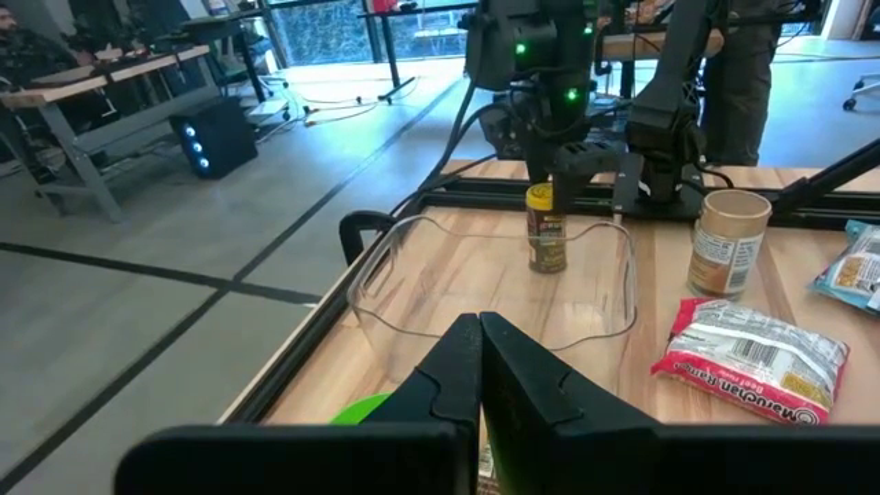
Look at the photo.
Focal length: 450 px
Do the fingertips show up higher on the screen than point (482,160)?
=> No.
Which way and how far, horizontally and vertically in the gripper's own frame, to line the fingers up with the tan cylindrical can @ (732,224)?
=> Right: 27.4 centimetres / down: 6.8 centimetres.
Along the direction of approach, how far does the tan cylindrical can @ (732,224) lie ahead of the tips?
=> 32.2 centimetres.
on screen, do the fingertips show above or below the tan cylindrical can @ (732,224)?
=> Below.
